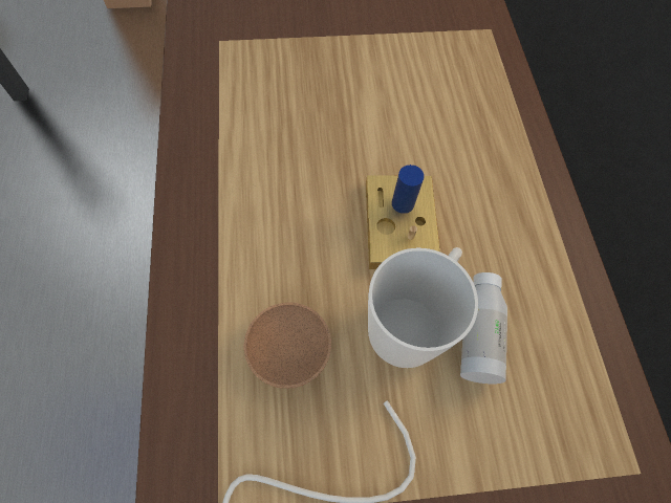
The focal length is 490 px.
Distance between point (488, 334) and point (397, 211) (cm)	17.6 cm
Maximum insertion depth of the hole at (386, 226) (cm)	0.7 cm
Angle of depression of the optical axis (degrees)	64 deg
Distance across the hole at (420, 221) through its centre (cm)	1.2 cm
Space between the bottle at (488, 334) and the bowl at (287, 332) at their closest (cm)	13.4 cm
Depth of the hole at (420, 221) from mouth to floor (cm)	0.9 cm
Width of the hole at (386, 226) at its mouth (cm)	2.2 cm
